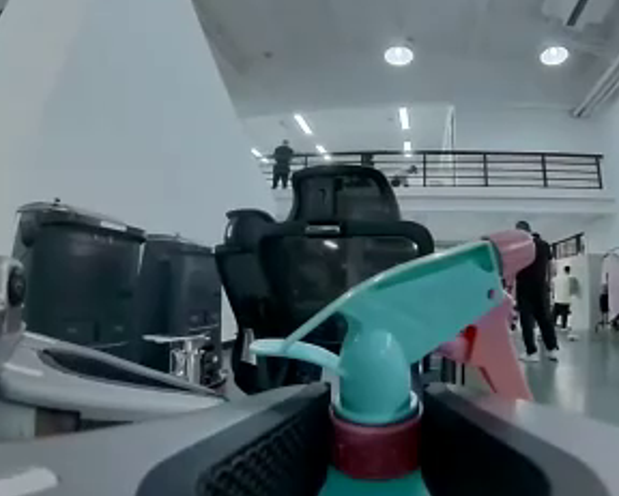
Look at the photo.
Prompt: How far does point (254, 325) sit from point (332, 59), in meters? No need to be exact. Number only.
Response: 6.0

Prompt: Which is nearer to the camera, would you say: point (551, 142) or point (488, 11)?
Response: point (488, 11)

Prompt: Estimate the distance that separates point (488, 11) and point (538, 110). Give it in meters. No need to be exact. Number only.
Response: 2.3

